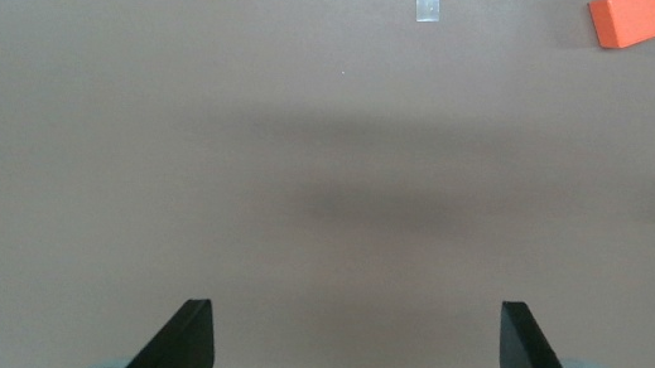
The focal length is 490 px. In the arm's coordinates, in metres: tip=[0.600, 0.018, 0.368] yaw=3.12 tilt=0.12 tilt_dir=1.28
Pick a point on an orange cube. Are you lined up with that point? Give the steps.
Orange cube: at (630, 15)
Going straight down, the gripper lands at: (390, 115)
Offset right in the image ≈ 0.231 m
Offset up in the image ≈ 0.100 m
Image right, in the arm's axes = (cos(yaw), sin(yaw)) = (cos(3.12), sin(3.12)) = (-1.000, 0.022)
Image up, in the arm's axes = (-sin(yaw), cos(yaw)) = (-0.022, -1.000)
Move = offset right × image right + offset up × image up = 0.231 × (-1.000, 0.022) + 0.100 × (-0.022, -1.000) = (-0.233, -0.095) m
Goal = tip + move = (0.600, 0.018) + (-0.233, -0.095) = (0.367, -0.077) m
Length of the move = √((-0.233)² + (-0.095)²) = 0.252 m
Lined up (within 0.02 m)? 0.252 ≥ 0.02, so no
